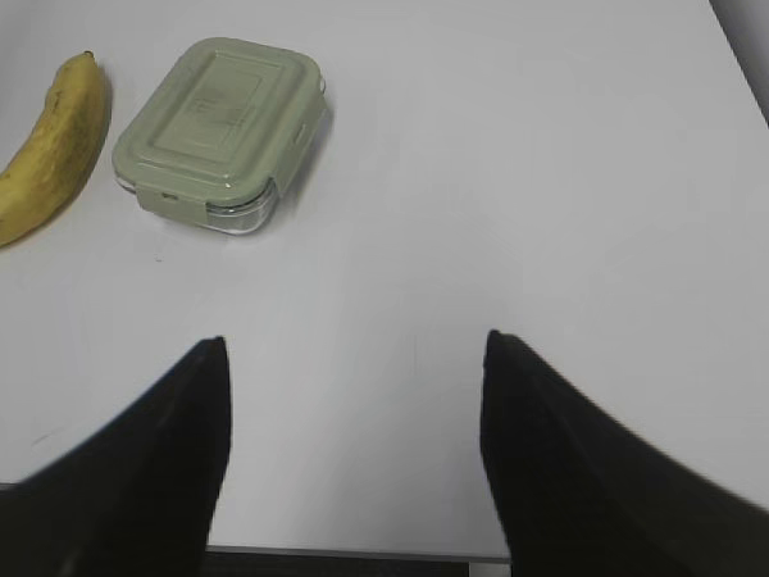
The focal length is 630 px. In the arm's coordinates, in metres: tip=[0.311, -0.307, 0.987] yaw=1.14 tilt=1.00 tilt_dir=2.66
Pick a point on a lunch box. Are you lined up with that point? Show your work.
Lunch box: pixel (222, 135)
Spot straight below the gripper: (313, 553)
Error right in the image: about -0.063 m
Error up in the image: about 0.230 m
Image right, in the arm's axes = (cos(yaw), sin(yaw)) = (cos(1.14), sin(1.14)) = (0.418, 0.909)
Image up, in the arm's axes = (-sin(yaw), cos(yaw)) = (-0.909, 0.418)
Move = error right * image right + error up * image up = -0.063 * (0.418, 0.909) + 0.230 * (-0.909, 0.418) = (-0.235, 0.039) m
New position = tip + move = (0.311, -0.307) + (-0.235, 0.039) = (0.076, -0.268) m
Length of the move = sqrt((-0.235)^2 + 0.039^2) = 0.238 m
Lined up (within 0.02 m)? 0.238 >= 0.02, so no
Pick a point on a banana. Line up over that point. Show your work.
Banana: pixel (37, 158)
Spot straight below the gripper: (313, 553)
Error right in the image: about -0.183 m
Error up in the image: about 0.232 m
Image right, in the arm's axes = (cos(yaw), sin(yaw)) = (cos(1.14), sin(1.14)) = (0.418, 0.909)
Image up, in the arm's axes = (-sin(yaw), cos(yaw)) = (-0.909, 0.418)
Move = error right * image right + error up * image up = -0.183 * (0.418, 0.909) + 0.232 * (-0.909, 0.418) = (-0.287, -0.069) m
New position = tip + move = (0.311, -0.307) + (-0.287, -0.069) = (0.024, -0.376) m
Length of the move = sqrt((-0.287)^2 + (-0.069)^2) = 0.295 m
Lined up to begin with (within 0.02 m)? 0.295 >= 0.02, so no
